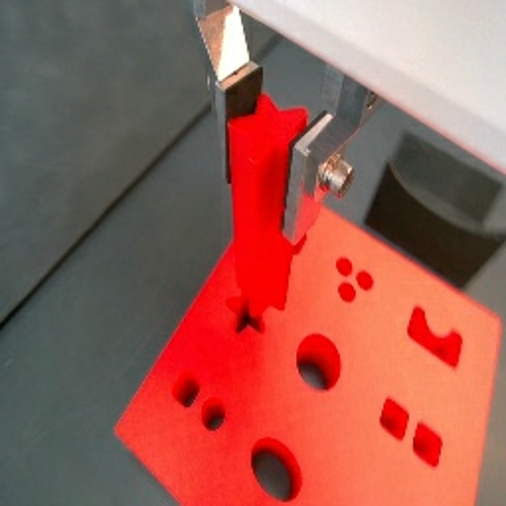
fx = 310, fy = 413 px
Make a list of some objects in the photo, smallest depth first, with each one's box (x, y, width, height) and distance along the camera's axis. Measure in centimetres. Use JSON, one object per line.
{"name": "red board with holes", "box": [117, 210, 383, 296], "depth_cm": 24.0}
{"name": "black curved block", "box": [366, 136, 140, 151], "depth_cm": 37.4}

